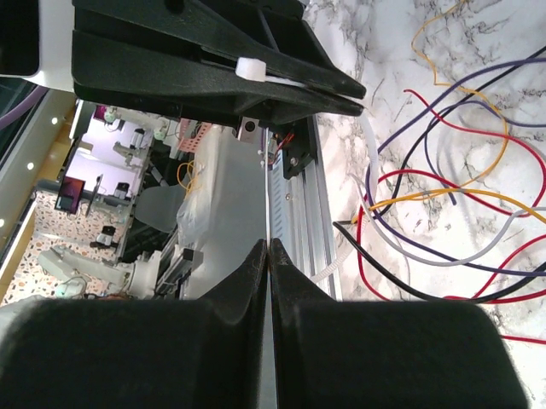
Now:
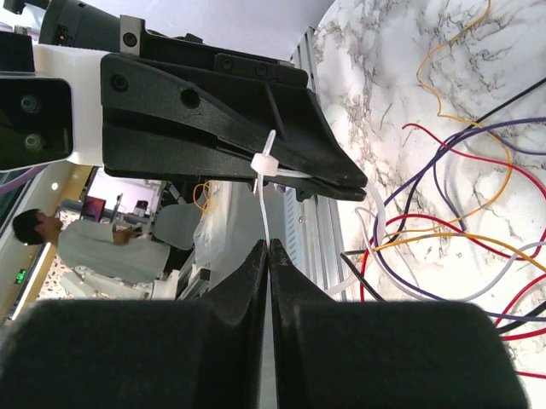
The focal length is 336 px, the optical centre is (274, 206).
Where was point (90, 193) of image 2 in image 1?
[68, 173]
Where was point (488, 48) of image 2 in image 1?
[485, 20]
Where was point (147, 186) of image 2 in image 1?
[128, 168]
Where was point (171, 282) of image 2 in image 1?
[152, 263]
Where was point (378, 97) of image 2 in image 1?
[370, 73]
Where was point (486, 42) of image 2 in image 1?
[483, 14]
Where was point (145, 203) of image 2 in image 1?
[126, 185]
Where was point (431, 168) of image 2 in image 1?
[422, 140]
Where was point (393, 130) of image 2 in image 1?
[385, 105]
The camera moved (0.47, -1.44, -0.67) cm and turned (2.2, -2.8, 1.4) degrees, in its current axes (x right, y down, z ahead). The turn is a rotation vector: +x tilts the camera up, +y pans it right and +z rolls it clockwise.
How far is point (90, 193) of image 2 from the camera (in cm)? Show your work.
Match in image 1: (68, 173)
Lens distortion: small
Corrected for the turn = (68, 173) rotated by (-2.2, 2.8, -1.4) degrees = (90, 191)
Shift in y = 191 - 193 = -2 px, too small to triangulate
Estimated depth ≈ 350.6 cm
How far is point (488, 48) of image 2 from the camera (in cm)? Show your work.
Match in image 1: (485, 20)
Lens distortion: small
Corrected for the turn = (485, 20) rotated by (-2.2, 2.8, -1.4) degrees = (499, 26)
Shift in y = 26 - 48 = -22 px
Pixels from centre = 26 - 206 = -180 px
Depth = (focal length · move down - pixels from centre · move ahead) / shift = (336 · (-1.44) - (-180) · (-0.67)) / (-22) = (-483.84 - 120.6) / (-22) = -604.44 / (-22) = 27.5 cm
